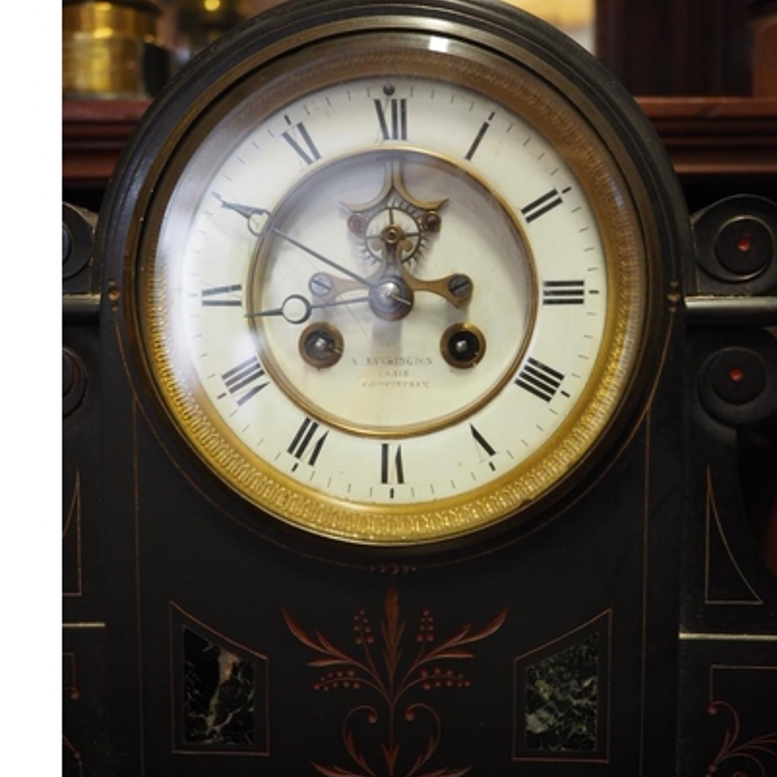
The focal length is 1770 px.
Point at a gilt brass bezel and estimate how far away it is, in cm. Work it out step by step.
Location: (582, 159)
Opposite edges: (411, 20), (411, 543)
Size in the image = 543 - 20 = 523 px
Physical size ≈ 18.0 cm
Distance = focal length × physical size / size in the image = 1770 × 18.0 / 523 = 60.9 cm
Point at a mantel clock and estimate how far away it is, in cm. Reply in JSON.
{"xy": [419, 448], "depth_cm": 61.6}
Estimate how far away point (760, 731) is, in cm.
62.7
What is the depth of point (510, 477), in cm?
61.5
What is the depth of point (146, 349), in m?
0.62
